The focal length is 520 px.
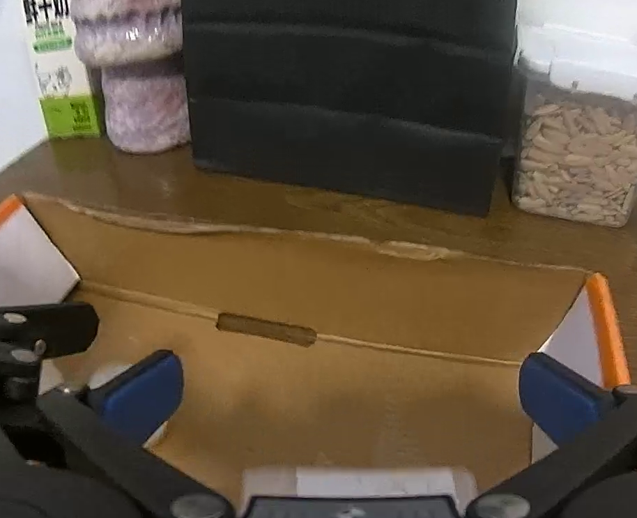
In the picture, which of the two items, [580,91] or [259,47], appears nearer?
[580,91]

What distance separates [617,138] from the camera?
1.010 ft

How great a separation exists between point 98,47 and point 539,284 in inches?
15.45

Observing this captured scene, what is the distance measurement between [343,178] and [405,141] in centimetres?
6.2

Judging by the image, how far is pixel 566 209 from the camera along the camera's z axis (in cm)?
36.0

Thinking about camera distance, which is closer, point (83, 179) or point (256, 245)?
point (256, 245)

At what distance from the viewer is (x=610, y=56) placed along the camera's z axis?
0.310 metres

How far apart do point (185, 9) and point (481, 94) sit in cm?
23.8

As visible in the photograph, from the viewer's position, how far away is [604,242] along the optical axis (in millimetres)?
344

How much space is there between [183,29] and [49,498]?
396mm

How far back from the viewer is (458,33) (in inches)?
11.99

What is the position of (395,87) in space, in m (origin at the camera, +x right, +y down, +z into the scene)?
(0.053, -0.120, 0.347)

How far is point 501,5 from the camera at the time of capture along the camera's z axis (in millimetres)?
280

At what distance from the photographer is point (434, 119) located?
0.349 m

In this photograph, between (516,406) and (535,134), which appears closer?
(516,406)

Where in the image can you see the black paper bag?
(352, 8)

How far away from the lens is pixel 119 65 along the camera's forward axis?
0.421 metres

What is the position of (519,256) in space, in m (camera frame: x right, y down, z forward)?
(0.140, -0.001, 0.344)
